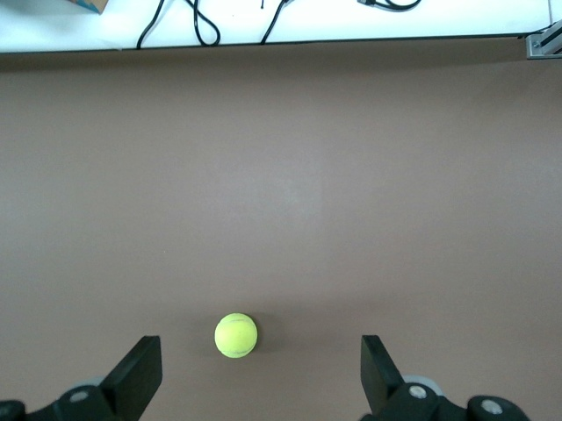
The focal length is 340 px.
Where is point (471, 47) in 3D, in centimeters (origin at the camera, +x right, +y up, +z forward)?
(31.7, 28.2, 56.9)

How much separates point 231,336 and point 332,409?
0.207 m

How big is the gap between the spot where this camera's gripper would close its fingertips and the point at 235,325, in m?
0.368

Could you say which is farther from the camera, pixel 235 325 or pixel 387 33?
pixel 387 33

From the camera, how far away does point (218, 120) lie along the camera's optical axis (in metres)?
0.560

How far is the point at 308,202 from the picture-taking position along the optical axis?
553 millimetres

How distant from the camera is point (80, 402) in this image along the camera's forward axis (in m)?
0.101

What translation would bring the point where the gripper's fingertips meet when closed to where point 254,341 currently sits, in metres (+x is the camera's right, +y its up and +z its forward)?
(-0.035, -0.132, 0.354)

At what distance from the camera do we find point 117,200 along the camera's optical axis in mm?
552

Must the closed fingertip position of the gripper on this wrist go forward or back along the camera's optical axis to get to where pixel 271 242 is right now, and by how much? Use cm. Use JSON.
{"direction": "forward", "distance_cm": 38.6}

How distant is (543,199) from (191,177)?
580 mm

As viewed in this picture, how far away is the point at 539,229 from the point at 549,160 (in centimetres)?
11.7

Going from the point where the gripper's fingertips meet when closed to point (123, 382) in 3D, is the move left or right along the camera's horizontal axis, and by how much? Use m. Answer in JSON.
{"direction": "left", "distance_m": 0.045}

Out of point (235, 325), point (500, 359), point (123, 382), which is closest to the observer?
point (123, 382)

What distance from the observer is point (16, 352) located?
1.779ft

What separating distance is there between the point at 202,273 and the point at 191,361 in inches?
5.64

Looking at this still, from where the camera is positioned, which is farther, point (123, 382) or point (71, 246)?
point (71, 246)

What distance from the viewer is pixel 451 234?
1.816 feet

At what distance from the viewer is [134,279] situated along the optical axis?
0.547m

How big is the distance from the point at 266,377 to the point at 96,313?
293mm

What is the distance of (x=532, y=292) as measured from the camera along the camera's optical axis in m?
0.551

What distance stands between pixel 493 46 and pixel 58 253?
80.0 centimetres

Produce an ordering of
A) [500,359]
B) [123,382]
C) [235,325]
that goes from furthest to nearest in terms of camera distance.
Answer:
[500,359], [235,325], [123,382]

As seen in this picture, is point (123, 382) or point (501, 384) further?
point (501, 384)

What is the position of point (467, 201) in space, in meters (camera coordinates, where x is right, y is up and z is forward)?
(0.302, 0.021, 0.556)

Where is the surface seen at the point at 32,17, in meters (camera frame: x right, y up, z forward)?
(-0.418, 0.328, 0.563)

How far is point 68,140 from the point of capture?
55.6cm
